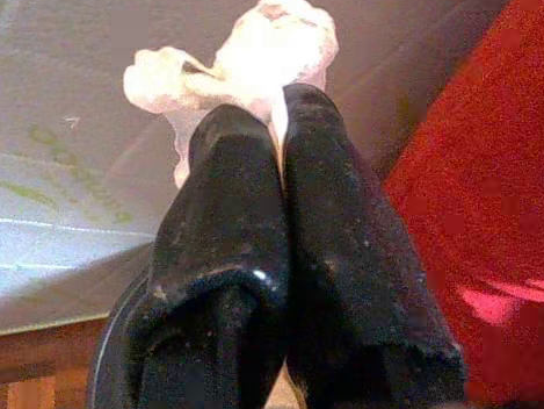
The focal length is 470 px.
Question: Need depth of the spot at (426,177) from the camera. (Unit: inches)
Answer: It's roughly 11.0 inches from the lens.

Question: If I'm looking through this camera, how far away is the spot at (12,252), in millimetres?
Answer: Roughly 437 millimetres.

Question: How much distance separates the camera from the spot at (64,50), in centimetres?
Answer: About 21.7 centimetres from the camera.

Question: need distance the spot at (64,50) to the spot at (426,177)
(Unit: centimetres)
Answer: 20.9 centimetres

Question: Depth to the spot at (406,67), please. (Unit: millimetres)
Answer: 291 millimetres or so.

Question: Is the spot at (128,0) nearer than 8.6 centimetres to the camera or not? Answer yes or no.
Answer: No

